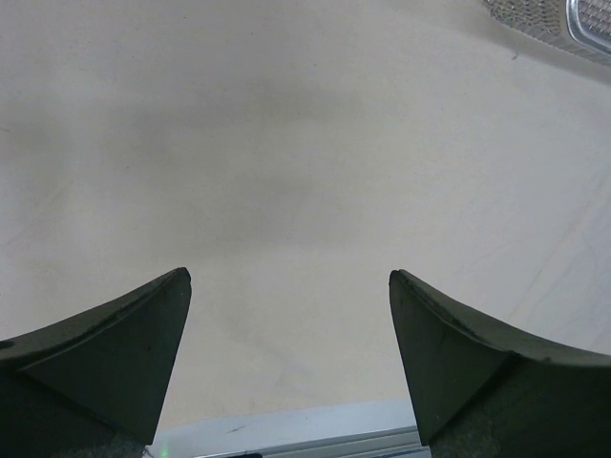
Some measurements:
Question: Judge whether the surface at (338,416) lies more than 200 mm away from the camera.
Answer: yes

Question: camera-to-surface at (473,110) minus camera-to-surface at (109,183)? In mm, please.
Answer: 44

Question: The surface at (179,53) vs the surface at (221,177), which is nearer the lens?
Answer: surface at (179,53)

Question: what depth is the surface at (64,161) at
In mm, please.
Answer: 187

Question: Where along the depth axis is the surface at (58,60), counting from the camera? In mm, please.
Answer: 166

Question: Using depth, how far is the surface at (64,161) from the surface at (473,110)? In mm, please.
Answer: 242

